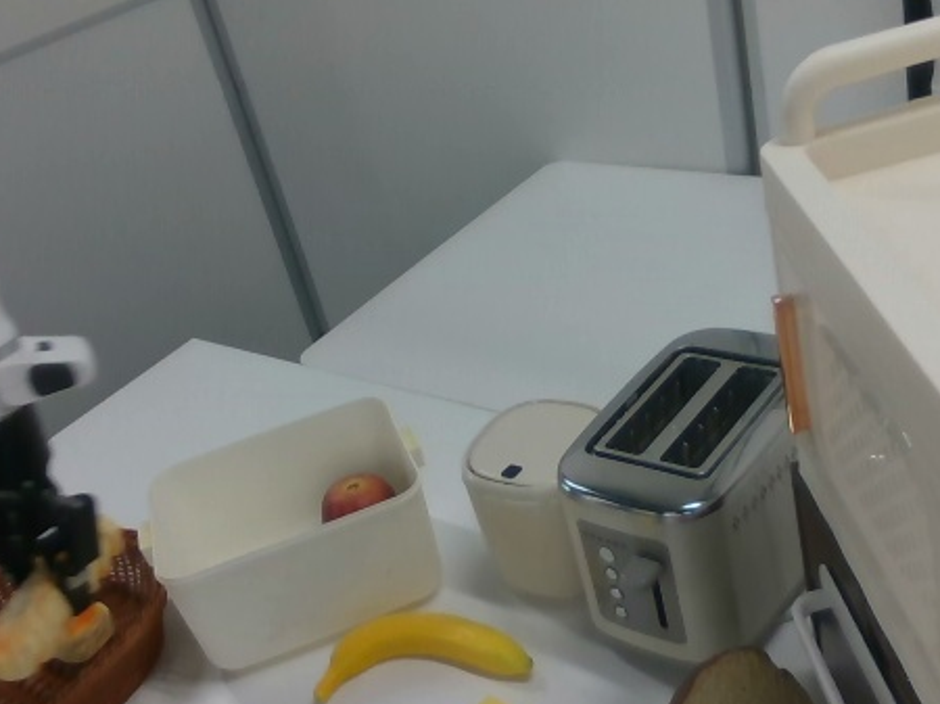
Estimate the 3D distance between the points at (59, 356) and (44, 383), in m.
0.023
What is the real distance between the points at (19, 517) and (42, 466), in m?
0.042
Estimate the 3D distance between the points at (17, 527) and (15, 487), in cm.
3.3
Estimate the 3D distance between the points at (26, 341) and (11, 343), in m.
0.024
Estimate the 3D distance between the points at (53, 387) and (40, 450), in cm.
5.6
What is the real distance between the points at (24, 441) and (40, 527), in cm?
7.2
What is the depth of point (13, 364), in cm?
91.7
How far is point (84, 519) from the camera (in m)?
0.961
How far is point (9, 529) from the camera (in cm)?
98.6
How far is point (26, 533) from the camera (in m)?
0.970
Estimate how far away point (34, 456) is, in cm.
95.2
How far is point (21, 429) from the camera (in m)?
0.942
